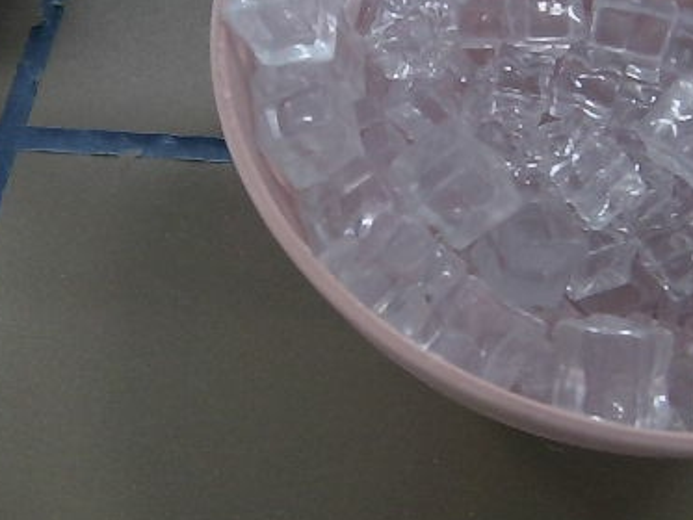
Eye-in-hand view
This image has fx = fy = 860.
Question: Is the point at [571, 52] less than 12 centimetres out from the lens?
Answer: no

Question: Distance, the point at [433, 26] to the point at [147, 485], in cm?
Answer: about 15.2 centimetres

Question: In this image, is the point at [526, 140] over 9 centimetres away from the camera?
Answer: yes

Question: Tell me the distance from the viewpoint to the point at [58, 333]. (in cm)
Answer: about 27.3 centimetres

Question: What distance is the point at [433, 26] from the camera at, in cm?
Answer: about 23.5 centimetres

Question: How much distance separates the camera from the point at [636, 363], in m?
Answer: about 0.191 metres

